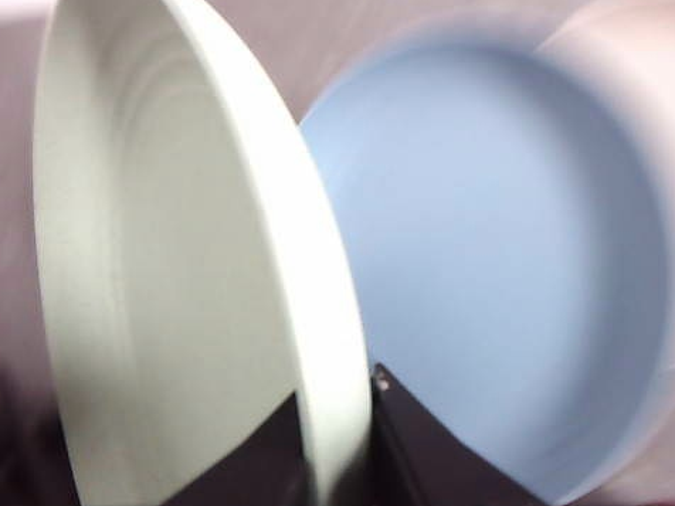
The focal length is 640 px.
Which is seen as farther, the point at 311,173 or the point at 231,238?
the point at 231,238

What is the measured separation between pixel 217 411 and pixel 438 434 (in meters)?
0.107

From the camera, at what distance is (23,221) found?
0.370 m

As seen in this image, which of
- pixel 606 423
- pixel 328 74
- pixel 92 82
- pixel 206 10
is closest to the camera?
pixel 206 10

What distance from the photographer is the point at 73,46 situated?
188mm

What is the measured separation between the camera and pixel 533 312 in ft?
0.834

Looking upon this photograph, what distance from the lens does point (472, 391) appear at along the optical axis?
10.57 inches

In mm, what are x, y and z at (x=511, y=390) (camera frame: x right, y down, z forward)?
(70, 55, 257)

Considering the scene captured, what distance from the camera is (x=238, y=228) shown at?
163 mm

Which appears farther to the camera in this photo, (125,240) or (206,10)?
(125,240)

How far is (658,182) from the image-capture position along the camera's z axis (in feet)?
0.690

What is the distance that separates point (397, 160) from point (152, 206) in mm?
124

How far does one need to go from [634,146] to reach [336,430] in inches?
6.57

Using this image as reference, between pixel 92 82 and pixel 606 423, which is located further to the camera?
pixel 606 423

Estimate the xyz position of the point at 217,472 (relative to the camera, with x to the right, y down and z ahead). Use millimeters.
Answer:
(-16, 30, 88)

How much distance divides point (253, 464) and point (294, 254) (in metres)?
0.030

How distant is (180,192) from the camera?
186 mm

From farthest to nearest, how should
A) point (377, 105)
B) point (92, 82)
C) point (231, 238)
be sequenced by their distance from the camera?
point (377, 105), point (92, 82), point (231, 238)

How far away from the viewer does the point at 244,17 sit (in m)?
0.522

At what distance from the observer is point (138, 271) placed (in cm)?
22.1

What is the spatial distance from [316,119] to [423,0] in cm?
36.0

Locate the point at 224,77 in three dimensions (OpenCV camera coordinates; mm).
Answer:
(-17, -27, 98)

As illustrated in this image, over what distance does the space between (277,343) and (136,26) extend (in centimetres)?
8.8
